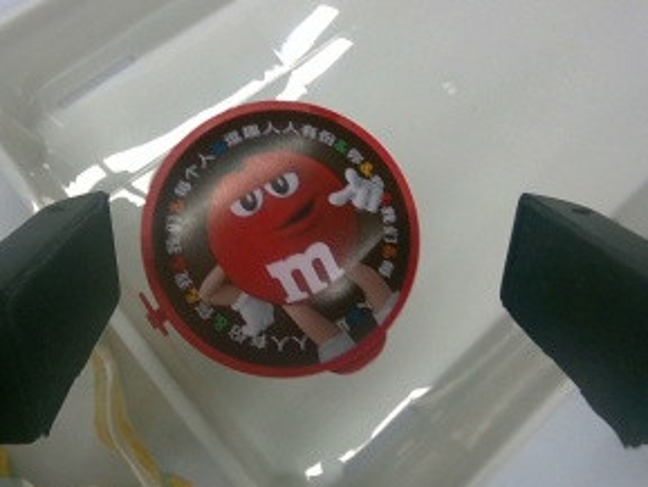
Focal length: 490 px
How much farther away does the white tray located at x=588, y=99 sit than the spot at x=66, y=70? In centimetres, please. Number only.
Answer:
4.5
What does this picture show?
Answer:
It shows a round red-rimmed M&M's container in a shiny white tray, between two dark gripper fingers.
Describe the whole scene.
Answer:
A round container with a red rim and a cartoon red candy character on its top sits in a white, glossy tray. Two dark gripper fingers reach in from the left and right sides. Something with yellow and white stripes is partly visible at the lower left.
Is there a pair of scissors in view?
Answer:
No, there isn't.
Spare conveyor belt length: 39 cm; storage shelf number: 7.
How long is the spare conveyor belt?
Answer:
39 cm
